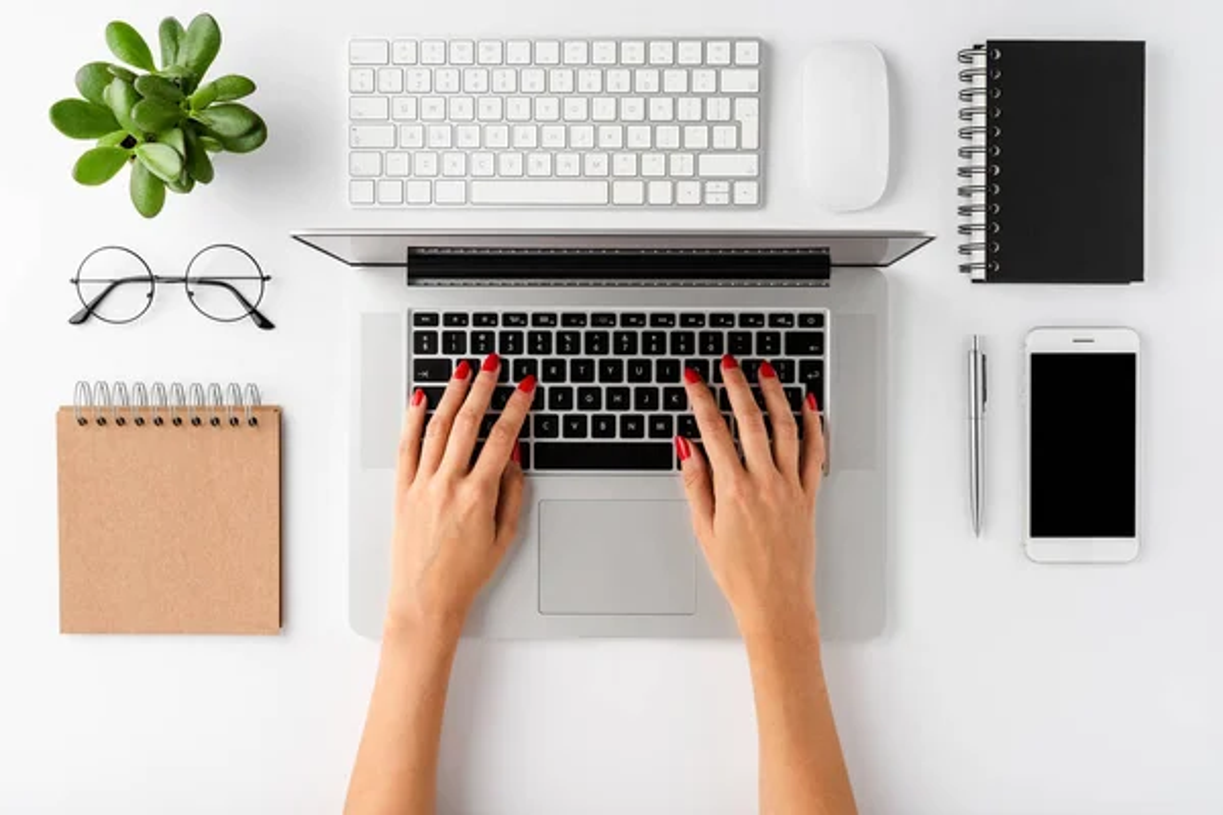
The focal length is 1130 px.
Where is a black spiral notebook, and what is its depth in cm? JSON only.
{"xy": [1052, 161], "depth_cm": 74.7}
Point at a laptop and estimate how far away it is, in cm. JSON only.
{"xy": [618, 408], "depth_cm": 74.7}
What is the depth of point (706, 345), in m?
0.747
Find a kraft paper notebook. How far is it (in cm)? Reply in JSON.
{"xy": [170, 510], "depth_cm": 75.6}
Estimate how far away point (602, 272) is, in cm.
73.7
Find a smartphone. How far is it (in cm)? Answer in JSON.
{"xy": [1083, 445], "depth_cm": 76.2}
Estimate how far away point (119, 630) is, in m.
0.761
